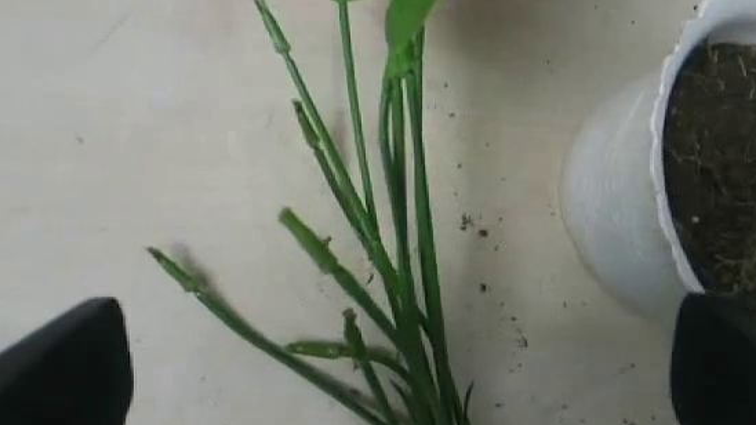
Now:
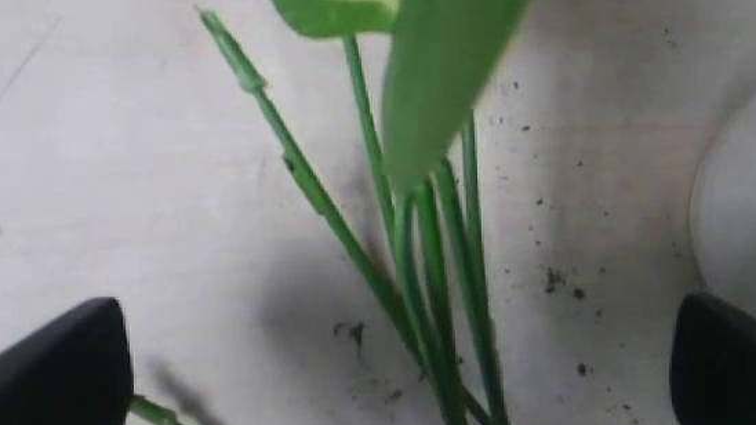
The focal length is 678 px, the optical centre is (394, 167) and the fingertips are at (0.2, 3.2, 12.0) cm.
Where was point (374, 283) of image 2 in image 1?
[345, 202]
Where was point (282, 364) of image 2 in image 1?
[271, 258]
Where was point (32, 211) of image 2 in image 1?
[106, 130]
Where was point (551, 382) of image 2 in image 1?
[461, 293]
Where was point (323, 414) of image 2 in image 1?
[296, 299]
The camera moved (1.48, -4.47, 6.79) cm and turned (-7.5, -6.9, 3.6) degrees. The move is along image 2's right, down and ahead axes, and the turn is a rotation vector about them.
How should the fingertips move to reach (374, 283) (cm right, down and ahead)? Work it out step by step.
Same point in image 1: (345, 202)
Lens distortion: small
Without the rotation = (345, 202) rotated by (7.5, 6.9, -3.6) degrees = (426, 114)
Parallax in y = 114 - 283 = -169 px
Pixels from centre = 114 - 167 = -53 px
Depth = (focal length · move down - pixels from centre · move ahead) / parallax = (678 · (-4.47) - (-53) · 6.79) / (-169) = (-3030.66 - (-359.87)) / (-169) = -2670.79 / (-169) = 15.8 cm
Right of the camera = (x - centre x) · depth / focal length = (374 - 394) · 15.8 / 678 = -0.5 cm
Down from the camera = (y - centre y) · depth / focal length = (283 - 167) · 15.8 / 678 = 2.7 cm
From the fingertips = (right, down, depth) - fingertips = (-0.5, 2.7, 15.8) - (0.2, 3.2, 12.0) = (-0.7, -0.5, 3.8) cm
Between the fingers? no
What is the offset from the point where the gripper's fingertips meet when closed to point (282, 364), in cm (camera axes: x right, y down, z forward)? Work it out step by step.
Same point in image 1: (271, 258)
Lens distortion: small
Without the rotation = (271, 258) rotated by (7.5, 6.9, -3.6) degrees = (358, 173)
Parallax in y = 173 - 364 = -191 px
Pixels from centre = 173 - 167 = 6 px
Depth = (focal length · move down - pixels from centre · move ahead) / parallax = (678 · (-4.47) - 6 · 6.79) / (-191) = (-3030.66 - 40.74) / (-191) = -3071.4 / (-191) = 16.1 cm
Right of the camera = (x - centre x) · depth / focal length = (282 - 394) · 16.1 / 678 = -2.7 cm
Down from the camera = (y - centre y) · depth / focal length = (364 - 167) · 16.1 / 678 = 4.7 cm
From the fingertips = (right, down, depth) - fingertips = (-2.7, 4.7, 16.1) - (0.2, 3.2, 12.0) = (-2.9, 1.5, 4.1) cm
Between the fingers? no
